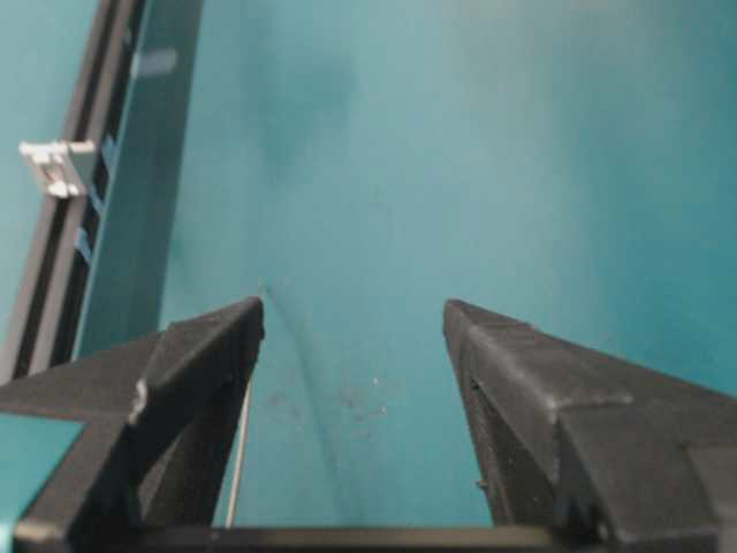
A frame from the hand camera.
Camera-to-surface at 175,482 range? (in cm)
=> 12.1
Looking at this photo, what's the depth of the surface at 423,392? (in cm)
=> 31.7
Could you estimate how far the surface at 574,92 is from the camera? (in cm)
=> 42.3
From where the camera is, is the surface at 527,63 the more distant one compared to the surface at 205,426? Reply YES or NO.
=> YES
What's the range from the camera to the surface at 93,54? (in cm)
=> 38.4
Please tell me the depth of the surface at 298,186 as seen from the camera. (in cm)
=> 38.3
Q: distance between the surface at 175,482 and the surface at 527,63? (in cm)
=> 37.7
